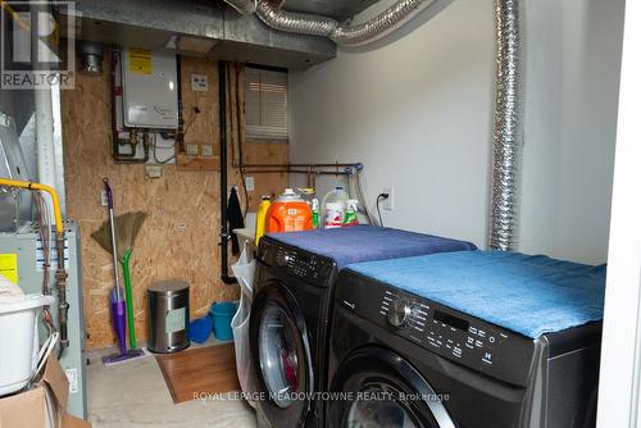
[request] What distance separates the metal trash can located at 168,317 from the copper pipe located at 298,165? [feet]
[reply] 4.1ft
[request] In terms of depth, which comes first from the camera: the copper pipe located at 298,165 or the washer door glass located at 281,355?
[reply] the washer door glass
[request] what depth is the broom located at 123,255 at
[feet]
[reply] 10.0ft
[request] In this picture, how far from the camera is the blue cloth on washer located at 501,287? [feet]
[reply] 4.5ft
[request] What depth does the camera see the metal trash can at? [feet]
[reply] 9.9ft
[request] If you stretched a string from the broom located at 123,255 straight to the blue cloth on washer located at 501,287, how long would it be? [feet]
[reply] 7.7ft
